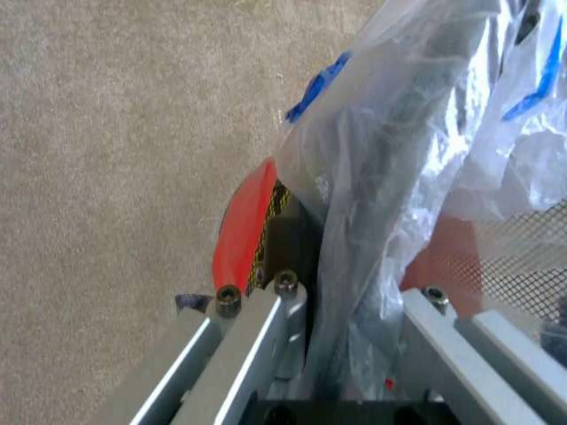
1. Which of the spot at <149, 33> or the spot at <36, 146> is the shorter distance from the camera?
the spot at <36, 146>
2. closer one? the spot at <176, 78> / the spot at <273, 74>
the spot at <176, 78>
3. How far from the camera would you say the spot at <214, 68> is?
50.6cm
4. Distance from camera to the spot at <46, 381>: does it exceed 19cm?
yes
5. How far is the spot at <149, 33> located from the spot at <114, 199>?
21.2cm
